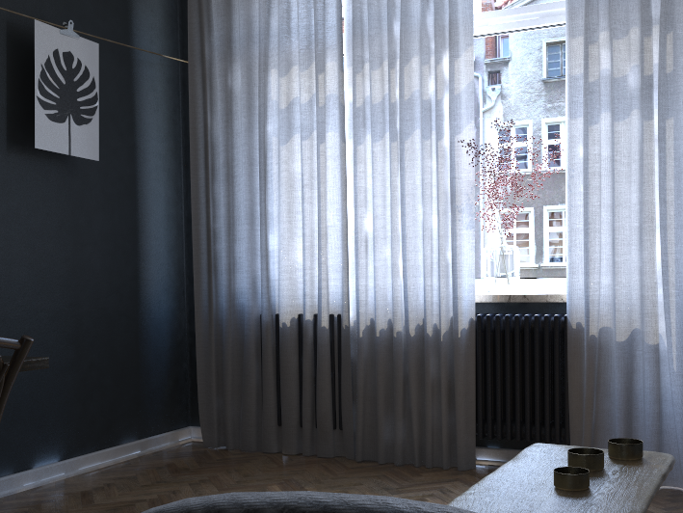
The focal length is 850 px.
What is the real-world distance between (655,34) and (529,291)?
4.36 feet

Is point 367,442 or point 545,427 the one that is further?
point 367,442

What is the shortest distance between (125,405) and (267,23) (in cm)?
213

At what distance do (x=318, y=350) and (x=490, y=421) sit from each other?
0.95 m

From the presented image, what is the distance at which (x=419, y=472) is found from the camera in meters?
4.00

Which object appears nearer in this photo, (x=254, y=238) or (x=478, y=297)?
(x=478, y=297)

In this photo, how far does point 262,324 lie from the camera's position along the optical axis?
14.9 feet

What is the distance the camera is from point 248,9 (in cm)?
460

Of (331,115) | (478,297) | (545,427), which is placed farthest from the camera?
(331,115)

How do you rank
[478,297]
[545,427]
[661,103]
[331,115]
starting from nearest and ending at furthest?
1. [661,103]
2. [545,427]
3. [478,297]
4. [331,115]

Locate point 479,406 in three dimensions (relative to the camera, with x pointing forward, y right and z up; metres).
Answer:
(4.01, 0.66, -0.71)

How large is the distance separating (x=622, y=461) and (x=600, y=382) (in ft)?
6.96

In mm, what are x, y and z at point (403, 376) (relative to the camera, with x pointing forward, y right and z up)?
(4143, 302, -587)

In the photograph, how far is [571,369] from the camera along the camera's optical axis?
381 centimetres

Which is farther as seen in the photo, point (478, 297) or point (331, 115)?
point (331, 115)

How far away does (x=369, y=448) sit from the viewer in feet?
14.0

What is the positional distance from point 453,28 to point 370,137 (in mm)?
647

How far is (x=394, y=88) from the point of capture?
4173mm

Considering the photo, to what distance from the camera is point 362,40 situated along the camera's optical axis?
14.1 feet

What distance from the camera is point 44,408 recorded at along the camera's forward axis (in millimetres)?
3993

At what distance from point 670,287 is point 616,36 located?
1106 mm

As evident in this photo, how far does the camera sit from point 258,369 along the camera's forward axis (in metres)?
4.58

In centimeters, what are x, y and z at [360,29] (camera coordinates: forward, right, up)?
(427, 10, 111)
